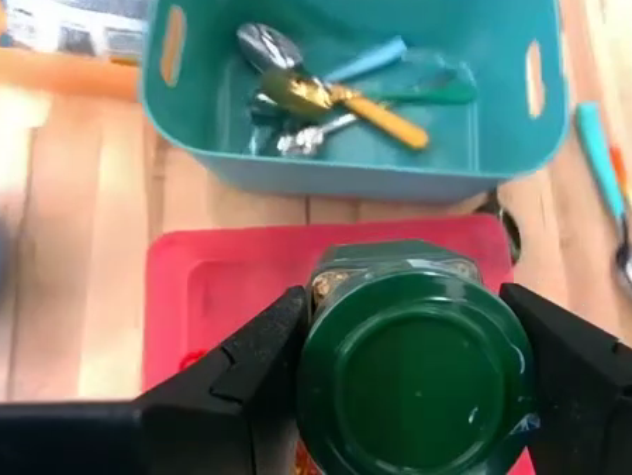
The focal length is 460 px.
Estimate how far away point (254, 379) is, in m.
0.063
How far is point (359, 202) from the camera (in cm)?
38.7
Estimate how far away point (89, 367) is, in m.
0.341
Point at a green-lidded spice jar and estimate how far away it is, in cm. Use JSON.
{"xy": [415, 377], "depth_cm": 8.0}
